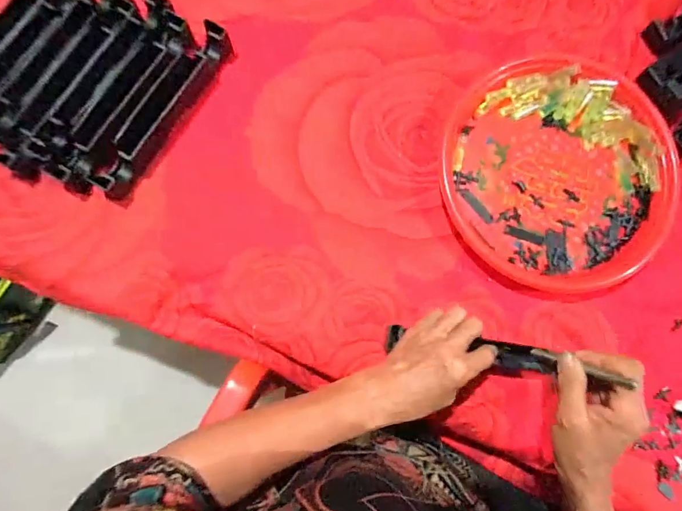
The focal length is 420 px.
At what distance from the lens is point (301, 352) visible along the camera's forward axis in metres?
0.422

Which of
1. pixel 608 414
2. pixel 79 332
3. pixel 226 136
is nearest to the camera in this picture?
pixel 608 414

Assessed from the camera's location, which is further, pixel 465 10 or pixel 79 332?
pixel 79 332

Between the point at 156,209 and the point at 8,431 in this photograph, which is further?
the point at 8,431

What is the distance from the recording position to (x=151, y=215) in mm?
436

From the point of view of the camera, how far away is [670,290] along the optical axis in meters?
0.423

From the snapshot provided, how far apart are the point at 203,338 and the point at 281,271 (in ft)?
0.334

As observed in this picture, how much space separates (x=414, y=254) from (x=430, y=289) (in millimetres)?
39

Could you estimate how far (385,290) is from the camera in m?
0.428

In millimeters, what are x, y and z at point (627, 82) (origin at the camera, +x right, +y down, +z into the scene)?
(326, -196, 469)

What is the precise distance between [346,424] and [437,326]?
115mm

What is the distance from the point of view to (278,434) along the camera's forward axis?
34.4 centimetres

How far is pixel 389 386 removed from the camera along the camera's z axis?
34.6cm

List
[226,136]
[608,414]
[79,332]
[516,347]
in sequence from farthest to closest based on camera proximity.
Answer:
[79,332], [226,136], [516,347], [608,414]

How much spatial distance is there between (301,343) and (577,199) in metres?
0.333

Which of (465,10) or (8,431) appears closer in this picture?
(465,10)

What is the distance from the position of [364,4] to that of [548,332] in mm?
403

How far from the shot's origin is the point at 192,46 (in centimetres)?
46.3

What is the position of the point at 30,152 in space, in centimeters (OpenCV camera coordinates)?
(-28.1, -9.1, 43.5)

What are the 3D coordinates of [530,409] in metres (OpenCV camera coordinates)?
(0.196, 0.159, 0.406)

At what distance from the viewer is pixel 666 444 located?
0.392m

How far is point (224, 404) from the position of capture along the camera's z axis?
429mm

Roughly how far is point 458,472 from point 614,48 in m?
0.516
